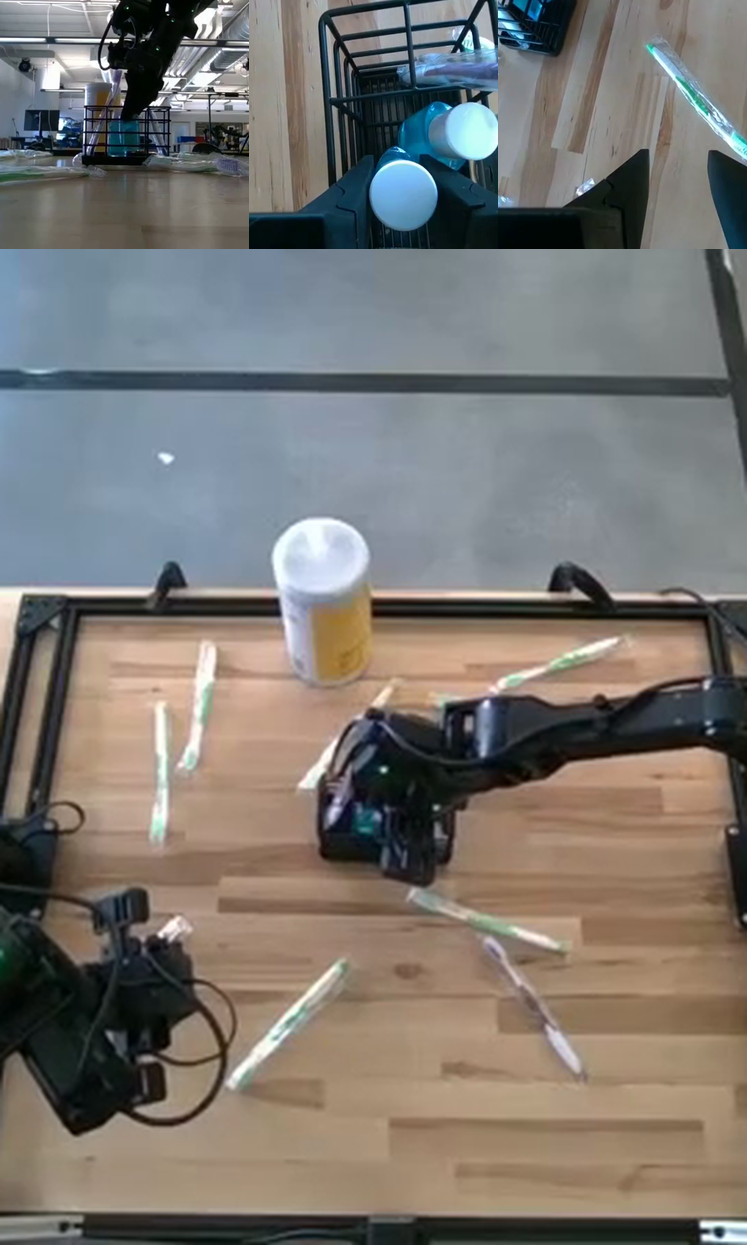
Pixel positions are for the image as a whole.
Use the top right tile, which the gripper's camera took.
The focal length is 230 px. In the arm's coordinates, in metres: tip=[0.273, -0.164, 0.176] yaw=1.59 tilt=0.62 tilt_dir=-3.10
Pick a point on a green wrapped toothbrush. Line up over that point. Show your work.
Green wrapped toothbrush: pixel (700, 105)
Spot straight below the gripper: (667, 177)
Offset right in the picture ≈ 0.040 m
Offset up in the picture ≈ 0.080 m
Picture right, in the arm's axes = (cos(yaw), sin(yaw)) = (cos(1.59), sin(1.59)) = (-0.019, 1.000)
Picture up, in the arm's axes = (-sin(yaw), cos(yaw)) = (-1.000, -0.019)
Move = offset right × picture right + offset up × picture up = 0.040 × (-0.019, 1.000) + 0.080 × (-1.000, -0.019) = (-0.081, 0.038) m
New position = tip + move = (0.273, -0.164) + (-0.081, 0.038) = (0.192, -0.126) m
Length of the move = √((-0.081)² + 0.038²) = 0.089 m
Lined up already (within 0.02 m)? 0.089 ≥ 0.02, so no
